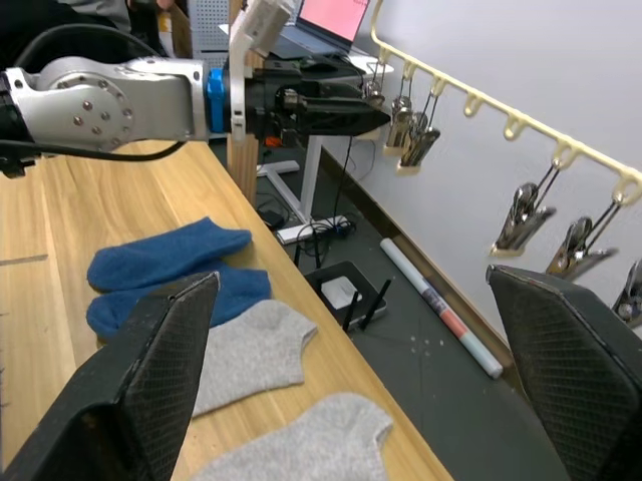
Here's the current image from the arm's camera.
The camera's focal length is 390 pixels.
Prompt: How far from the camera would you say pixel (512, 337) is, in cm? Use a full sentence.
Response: The camera sees pixel (512, 337) at a depth of 9.6 cm.

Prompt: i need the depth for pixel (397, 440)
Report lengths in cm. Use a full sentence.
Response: Seen from the camera, pixel (397, 440) lies at a depth of 33.5 cm.

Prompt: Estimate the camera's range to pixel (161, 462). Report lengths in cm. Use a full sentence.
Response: In this image, the depth of pixel (161, 462) is roughly 6.8 cm.

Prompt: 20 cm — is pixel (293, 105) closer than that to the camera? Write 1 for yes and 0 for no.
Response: 0

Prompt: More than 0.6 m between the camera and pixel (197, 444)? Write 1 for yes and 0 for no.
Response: 0

